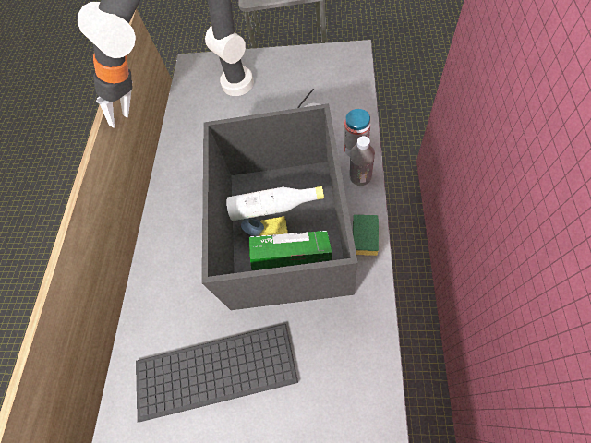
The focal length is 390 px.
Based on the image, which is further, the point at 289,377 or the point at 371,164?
the point at 371,164

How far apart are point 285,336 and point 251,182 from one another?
440 mm

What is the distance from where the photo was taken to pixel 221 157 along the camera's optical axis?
100.8cm

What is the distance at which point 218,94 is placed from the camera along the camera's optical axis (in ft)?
4.13

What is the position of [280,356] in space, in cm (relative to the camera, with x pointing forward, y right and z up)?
(86.4, -3.4, -30.2)

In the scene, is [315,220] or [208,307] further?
[315,220]

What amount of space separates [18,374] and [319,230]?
27.71 inches

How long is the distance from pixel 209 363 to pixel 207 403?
83mm

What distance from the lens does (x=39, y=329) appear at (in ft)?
2.61

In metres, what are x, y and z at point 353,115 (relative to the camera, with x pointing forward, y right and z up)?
(0.991, 0.148, 0.271)

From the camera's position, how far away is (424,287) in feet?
5.40

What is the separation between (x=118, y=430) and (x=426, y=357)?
1.13 m

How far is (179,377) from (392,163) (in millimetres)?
1453

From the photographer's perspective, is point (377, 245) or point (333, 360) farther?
point (377, 245)

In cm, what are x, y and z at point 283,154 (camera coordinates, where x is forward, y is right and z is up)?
(104.6, -3.1, 18.1)

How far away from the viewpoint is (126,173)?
3.763 feet

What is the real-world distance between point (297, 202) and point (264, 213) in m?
0.09

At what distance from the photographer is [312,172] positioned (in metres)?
1.08

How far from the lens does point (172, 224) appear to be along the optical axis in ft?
3.48

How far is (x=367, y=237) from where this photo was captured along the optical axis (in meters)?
0.95

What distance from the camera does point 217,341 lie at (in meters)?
0.89
